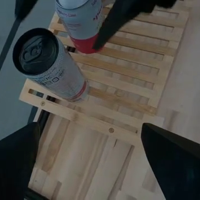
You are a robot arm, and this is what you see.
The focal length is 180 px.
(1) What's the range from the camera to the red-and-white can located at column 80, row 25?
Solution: The red-and-white can located at column 80, row 25 sits about 0.253 m away.
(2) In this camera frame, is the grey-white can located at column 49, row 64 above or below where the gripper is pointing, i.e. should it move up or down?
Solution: Direction: up.
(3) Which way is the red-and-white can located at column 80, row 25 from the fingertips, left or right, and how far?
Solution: Best guess: 0.007 m left.
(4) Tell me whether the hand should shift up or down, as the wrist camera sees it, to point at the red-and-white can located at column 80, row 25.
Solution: Camera frame says up.
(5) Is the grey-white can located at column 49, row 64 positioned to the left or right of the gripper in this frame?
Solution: Left, that's it.
